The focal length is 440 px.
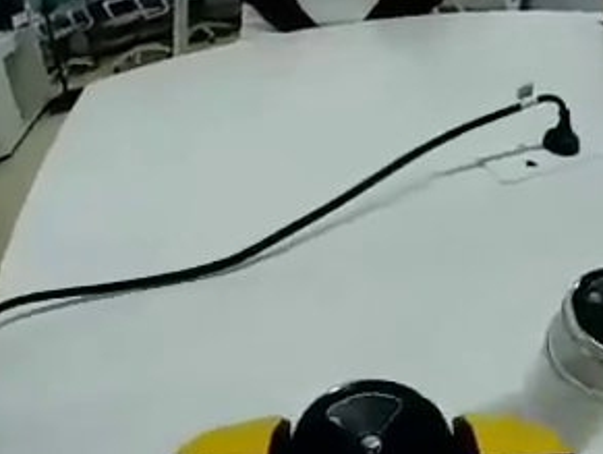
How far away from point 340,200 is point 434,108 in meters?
0.222

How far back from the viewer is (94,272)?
1.019ft

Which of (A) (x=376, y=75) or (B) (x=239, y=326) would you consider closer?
(B) (x=239, y=326)

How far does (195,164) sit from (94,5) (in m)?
4.221

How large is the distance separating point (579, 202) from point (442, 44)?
45.9 cm

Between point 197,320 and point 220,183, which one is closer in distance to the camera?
point 197,320

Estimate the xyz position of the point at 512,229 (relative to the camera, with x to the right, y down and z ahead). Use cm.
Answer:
(15.0, 0.1, 28.5)

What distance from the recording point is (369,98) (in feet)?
1.608

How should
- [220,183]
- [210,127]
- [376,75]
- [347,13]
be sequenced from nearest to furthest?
[220,183] → [210,127] → [376,75] → [347,13]

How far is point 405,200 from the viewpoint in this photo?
1.080 ft

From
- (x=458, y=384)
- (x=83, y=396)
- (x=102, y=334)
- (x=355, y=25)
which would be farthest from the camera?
(x=355, y=25)

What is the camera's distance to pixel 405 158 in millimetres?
311

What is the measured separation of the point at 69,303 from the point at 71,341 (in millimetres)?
38

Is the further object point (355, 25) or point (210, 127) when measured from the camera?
point (355, 25)

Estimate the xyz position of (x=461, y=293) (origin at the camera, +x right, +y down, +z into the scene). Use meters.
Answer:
(0.095, 0.040, 0.249)

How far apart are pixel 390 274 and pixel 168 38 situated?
4112 mm

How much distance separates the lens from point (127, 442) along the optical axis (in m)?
0.200

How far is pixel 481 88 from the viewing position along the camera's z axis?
49.0 cm

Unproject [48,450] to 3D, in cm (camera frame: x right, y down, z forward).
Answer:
(-15.2, 12.5, 19.6)

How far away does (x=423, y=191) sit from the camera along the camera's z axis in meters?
0.333

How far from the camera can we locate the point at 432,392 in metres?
0.201

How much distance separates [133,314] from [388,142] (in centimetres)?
27.1

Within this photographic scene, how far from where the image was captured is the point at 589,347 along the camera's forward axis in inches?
4.45
